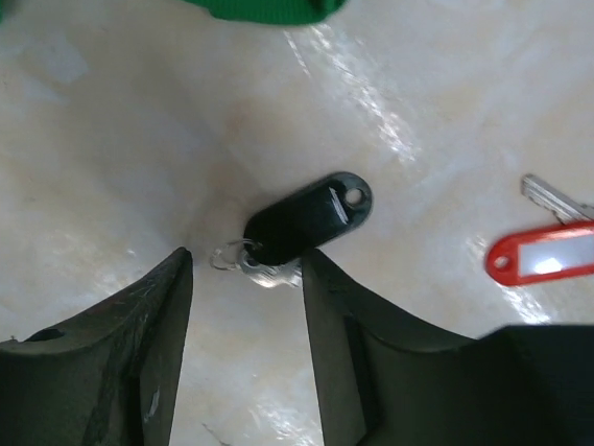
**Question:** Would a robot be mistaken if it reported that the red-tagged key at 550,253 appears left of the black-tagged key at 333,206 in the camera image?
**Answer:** yes

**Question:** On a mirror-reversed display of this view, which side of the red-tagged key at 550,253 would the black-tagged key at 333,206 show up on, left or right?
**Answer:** right

